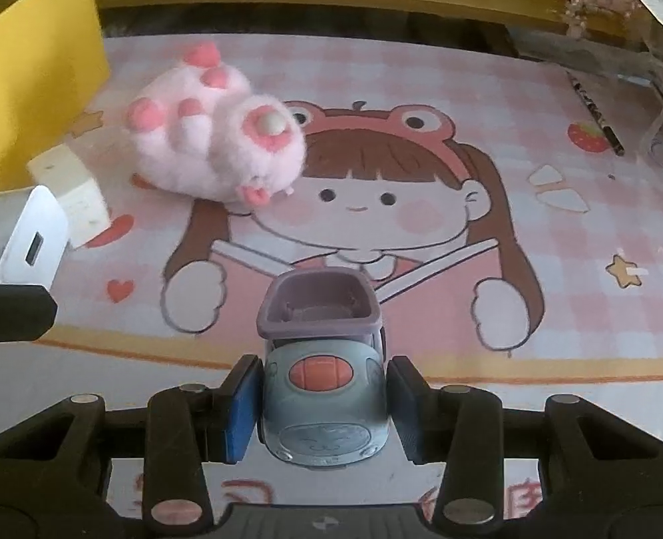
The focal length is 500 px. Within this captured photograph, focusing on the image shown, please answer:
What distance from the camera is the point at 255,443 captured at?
0.206m

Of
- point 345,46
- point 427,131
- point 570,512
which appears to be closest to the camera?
point 570,512

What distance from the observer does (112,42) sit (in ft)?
1.417

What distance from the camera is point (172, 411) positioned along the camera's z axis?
86 millimetres

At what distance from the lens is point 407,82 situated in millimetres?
388

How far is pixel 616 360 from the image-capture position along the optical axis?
233mm

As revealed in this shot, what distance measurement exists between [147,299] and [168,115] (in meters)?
0.099

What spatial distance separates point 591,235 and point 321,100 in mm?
220

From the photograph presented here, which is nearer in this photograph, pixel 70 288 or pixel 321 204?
pixel 70 288

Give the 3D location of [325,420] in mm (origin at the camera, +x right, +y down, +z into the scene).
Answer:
(-1, 38, 121)

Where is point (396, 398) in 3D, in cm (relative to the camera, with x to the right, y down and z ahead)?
(1.6, 3.2, 11.9)

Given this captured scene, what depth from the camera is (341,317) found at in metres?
0.141

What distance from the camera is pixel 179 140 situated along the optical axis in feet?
0.811

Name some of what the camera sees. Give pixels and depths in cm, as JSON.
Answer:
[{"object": "pink checked desk mat", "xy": [592, 232], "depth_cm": 29.0}, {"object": "small blue-grey toy truck", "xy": [322, 379], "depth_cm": 12.4}]

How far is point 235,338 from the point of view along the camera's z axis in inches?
9.40

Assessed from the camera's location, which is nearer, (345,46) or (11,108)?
(11,108)

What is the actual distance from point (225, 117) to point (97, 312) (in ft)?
0.408

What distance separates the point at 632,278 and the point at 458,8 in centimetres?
31.0
